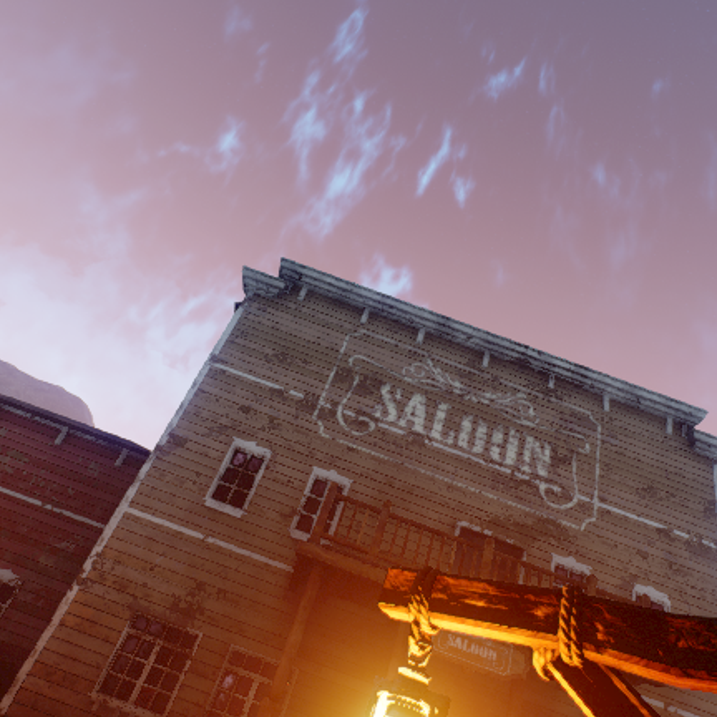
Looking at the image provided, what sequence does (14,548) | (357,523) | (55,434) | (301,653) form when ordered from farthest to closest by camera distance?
(55,434) > (14,548) > (357,523) > (301,653)

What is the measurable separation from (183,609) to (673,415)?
45.2 feet

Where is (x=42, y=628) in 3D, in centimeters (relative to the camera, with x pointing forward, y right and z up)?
(1260, -732, -628)

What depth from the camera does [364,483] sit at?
41.5 ft

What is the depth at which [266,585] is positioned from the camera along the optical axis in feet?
36.6

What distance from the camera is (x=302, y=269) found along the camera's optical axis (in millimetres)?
15571

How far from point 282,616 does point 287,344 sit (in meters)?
6.69

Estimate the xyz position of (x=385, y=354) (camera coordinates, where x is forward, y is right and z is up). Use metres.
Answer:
(14.80, 0.80, 0.11)

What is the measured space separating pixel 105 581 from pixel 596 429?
1254cm

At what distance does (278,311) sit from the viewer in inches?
591

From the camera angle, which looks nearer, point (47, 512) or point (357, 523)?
point (357, 523)

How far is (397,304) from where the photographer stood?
15446 millimetres

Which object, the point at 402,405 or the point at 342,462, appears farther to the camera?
the point at 402,405

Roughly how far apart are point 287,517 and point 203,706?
3757 millimetres

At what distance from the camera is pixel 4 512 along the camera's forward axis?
45.4 feet

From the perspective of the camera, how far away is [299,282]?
15.5 m

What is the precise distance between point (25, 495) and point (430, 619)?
15.5 m

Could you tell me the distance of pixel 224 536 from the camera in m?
11.5

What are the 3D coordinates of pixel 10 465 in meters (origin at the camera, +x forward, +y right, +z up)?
(14.45, -9.21, -2.85)

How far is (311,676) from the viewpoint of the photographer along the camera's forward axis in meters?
10.4

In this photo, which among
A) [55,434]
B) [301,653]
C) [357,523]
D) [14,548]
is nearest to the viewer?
[301,653]

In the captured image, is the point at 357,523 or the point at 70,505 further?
the point at 70,505

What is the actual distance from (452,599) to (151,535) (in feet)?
36.3
